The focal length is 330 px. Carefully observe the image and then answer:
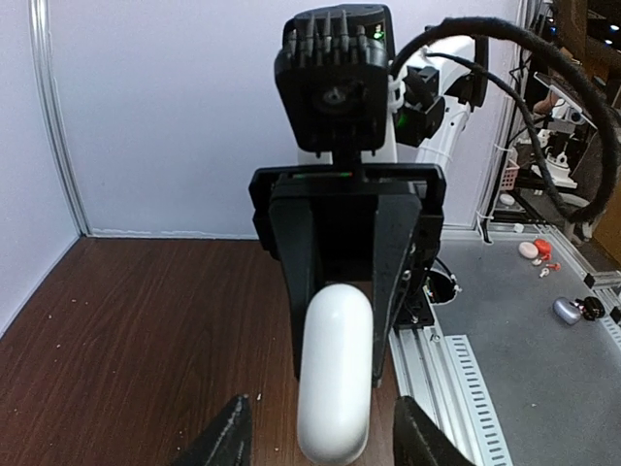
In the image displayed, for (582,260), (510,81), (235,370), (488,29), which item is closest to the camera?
(488,29)

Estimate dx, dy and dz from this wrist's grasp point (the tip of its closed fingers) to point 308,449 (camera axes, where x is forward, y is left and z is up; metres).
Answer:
(-0.003, 0.005, -0.013)

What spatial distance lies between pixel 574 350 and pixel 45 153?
1.15m

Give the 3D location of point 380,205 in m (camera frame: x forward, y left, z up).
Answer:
(0.140, -0.027, 0.016)

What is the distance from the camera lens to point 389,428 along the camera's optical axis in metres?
0.08

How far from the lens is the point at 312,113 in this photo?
10.5 cm

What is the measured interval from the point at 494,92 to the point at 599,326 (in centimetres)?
52.0

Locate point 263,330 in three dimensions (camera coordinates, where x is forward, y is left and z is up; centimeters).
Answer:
(48.2, 8.5, -13.3)

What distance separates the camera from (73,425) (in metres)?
0.30

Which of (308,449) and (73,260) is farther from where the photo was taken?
(73,260)

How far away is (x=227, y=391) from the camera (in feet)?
1.28

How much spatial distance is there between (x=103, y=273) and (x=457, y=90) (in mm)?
719

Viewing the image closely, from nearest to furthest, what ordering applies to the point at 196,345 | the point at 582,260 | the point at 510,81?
the point at 196,345 < the point at 510,81 < the point at 582,260

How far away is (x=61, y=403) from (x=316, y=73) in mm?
519

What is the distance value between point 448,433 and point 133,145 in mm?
776

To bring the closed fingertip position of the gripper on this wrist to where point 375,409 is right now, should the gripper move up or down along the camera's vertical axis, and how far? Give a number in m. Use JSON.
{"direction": "down", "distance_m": 0.158}

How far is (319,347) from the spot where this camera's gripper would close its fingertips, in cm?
2.2

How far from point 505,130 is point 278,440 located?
697mm

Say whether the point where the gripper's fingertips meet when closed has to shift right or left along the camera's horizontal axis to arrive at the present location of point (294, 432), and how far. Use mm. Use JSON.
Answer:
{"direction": "left", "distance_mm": 30}

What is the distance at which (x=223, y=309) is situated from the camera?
1.686 feet

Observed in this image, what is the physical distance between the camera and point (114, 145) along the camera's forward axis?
2.008ft

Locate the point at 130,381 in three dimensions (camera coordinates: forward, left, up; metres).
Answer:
(0.382, 0.266, -0.195)

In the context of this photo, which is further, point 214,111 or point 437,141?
point 214,111

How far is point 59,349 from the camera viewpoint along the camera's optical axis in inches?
15.83

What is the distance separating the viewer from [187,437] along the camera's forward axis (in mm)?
327

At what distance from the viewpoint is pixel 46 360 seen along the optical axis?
1.242 ft

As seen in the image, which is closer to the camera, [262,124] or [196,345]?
[196,345]
